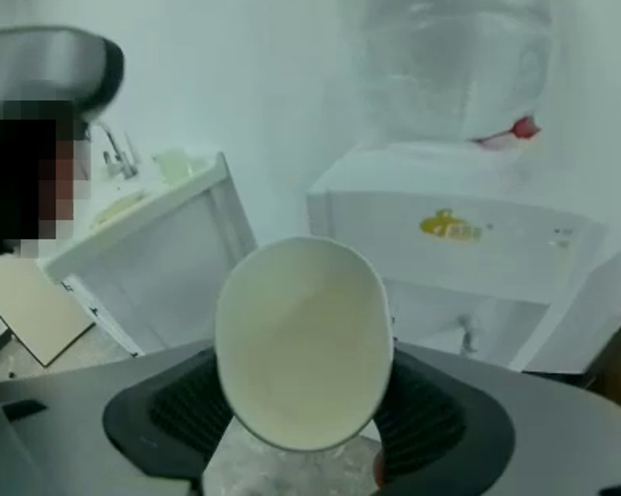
Relative to the camera, the spot at pixel (x=345, y=90) sits at a depth of 15.1 inches.
In this photo, of the spot at pixel (x=163, y=91) and the spot at pixel (x=130, y=150), the more distant one is the spot at pixel (x=130, y=150).
The distance separating the spot at pixel (x=430, y=104) and the spot at pixel (x=345, y=90) is roughly 9.6 inches.
From the lens, the spot at pixel (x=406, y=169) is about 8.8 inches away.
The camera is separated from the spot at pixel (x=430, y=104) by 7.8 inches.
